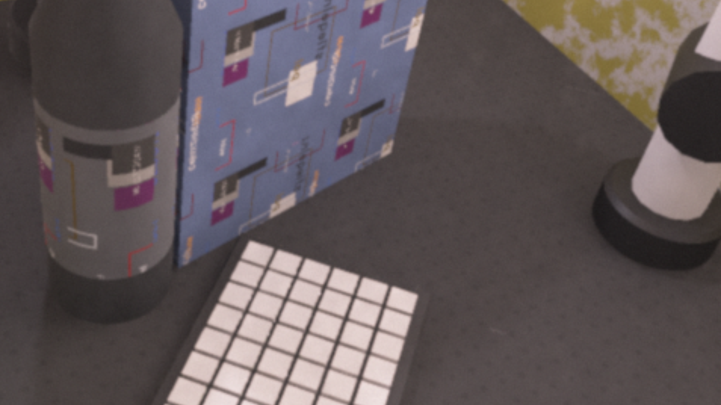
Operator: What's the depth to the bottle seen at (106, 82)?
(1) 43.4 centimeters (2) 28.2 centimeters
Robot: 1
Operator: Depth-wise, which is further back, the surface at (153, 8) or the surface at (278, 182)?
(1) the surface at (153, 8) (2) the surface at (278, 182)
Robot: 2
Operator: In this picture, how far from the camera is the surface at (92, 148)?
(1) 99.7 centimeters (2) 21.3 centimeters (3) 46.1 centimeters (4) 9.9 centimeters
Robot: 3
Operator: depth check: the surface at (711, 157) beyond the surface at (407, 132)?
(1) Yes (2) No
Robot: 2
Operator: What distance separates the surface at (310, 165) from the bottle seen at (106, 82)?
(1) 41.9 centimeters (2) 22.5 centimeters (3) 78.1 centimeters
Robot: 2
